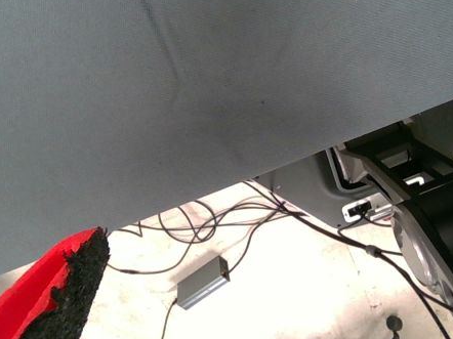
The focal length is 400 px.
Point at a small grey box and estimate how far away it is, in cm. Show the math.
Pixel: (202, 280)
Endpoints: (194, 272), (208, 293)
Span in pixels = sqrt((208 - 194)**2 + (293 - 272)**2) = 25 px
True span ~ 9.4 cm
Distance from the camera = focal length * true span / span in pixels = 400 * 9.4 / 25 = 150.4 cm
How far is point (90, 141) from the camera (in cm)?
19.7
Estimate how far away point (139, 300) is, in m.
1.518
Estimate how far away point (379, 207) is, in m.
0.998
